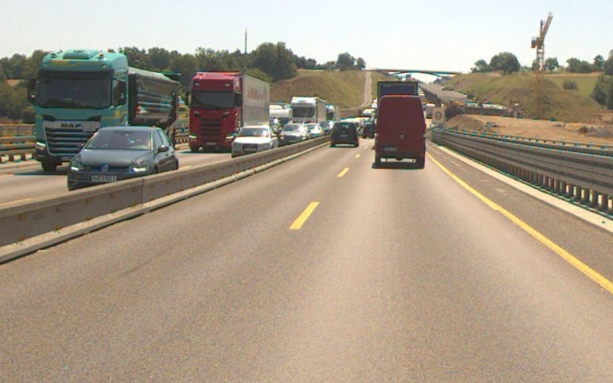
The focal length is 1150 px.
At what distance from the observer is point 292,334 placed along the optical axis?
8.66m

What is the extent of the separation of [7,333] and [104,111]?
92.4 feet

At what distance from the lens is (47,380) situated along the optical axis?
7.25 meters

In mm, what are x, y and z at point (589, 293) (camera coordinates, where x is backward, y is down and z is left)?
(-10818, 930, -2686)

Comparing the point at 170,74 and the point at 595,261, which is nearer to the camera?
the point at 595,261

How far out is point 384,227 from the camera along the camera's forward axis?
59.2ft

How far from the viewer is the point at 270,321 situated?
30.6ft

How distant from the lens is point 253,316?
31.3ft

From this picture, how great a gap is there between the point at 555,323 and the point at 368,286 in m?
2.58

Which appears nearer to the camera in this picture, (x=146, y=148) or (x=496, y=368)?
(x=496, y=368)

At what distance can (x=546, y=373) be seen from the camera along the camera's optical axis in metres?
7.42

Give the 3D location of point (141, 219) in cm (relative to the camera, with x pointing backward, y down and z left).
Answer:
(-1912, 43, 264)

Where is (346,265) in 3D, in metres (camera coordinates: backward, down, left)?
(-13.09, 0.79, -0.45)

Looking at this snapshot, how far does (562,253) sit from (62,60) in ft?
83.0

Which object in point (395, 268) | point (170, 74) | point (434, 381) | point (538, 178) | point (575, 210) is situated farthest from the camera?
point (170, 74)

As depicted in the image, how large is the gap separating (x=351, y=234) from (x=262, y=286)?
5.65 metres

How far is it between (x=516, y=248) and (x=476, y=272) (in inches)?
109

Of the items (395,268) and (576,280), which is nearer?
(576,280)

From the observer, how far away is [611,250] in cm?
1479

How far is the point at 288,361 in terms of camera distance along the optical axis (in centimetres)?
782

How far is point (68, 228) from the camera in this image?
51.5 feet

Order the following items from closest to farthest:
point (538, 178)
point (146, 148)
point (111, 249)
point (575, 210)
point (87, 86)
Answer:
point (111, 249) < point (575, 210) < point (146, 148) < point (538, 178) < point (87, 86)

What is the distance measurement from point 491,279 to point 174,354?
4.73 metres
